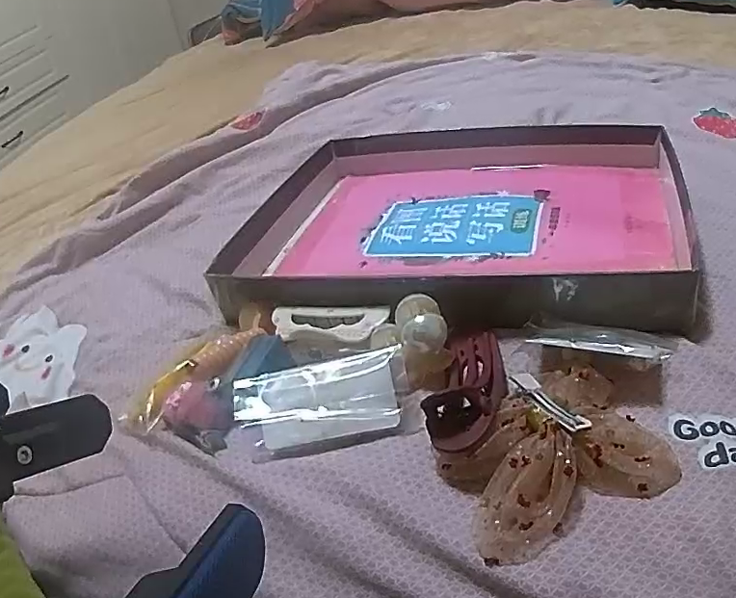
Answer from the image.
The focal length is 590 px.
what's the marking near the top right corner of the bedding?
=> It's a red strawberry print with a bit of green on top.
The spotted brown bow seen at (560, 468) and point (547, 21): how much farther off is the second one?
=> 83.0 centimeters
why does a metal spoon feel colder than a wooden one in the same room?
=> Metal conducts heat away from your hand faster than wood does.
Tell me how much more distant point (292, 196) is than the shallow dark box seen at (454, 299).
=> 16.7 centimeters
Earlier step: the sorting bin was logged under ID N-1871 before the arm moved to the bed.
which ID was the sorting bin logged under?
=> N-1871
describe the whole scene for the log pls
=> A shallow open box with a pink printed sheet or book inside sits on a light purple bedspread. In front of it is a loose group of hair accessories and small items, some in clear plastic. Dark gripper jaws come in at the lower left, and white drawers show at the upper left.
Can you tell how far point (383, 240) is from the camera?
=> 43.9 centimeters
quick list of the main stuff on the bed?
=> open box, bow, claw clip, plastic-wrapped items, small trinkets
